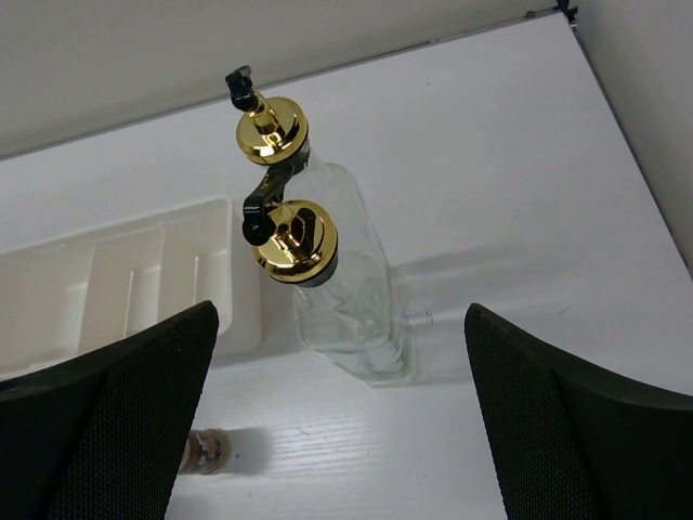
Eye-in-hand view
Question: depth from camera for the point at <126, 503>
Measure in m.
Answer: Roughly 0.092 metres.

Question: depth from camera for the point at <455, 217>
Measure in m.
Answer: Roughly 0.448 metres.

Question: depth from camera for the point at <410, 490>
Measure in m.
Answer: Roughly 0.355 metres.

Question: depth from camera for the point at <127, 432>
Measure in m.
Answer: Roughly 0.092 metres.

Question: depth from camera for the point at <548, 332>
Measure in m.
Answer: Roughly 0.380 metres.

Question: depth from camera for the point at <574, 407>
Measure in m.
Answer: Roughly 0.073 metres.

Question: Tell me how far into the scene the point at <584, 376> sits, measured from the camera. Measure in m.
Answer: Estimated at 0.083 metres.

